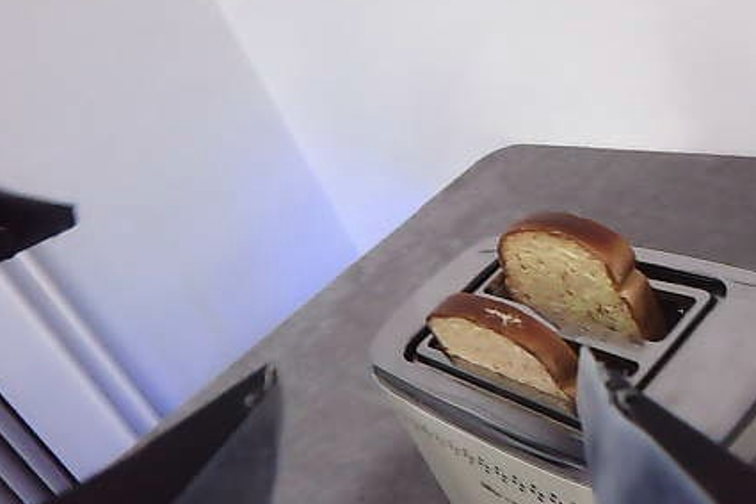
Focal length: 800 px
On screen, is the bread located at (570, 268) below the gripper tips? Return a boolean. false
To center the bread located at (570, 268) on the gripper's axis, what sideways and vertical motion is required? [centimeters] right: 7.9 cm; down: 11.7 cm
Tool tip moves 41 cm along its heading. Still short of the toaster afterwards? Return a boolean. false
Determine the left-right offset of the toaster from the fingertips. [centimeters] right: 14.0 cm
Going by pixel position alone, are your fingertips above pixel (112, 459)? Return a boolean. true
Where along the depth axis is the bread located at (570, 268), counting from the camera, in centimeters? 46.8 cm
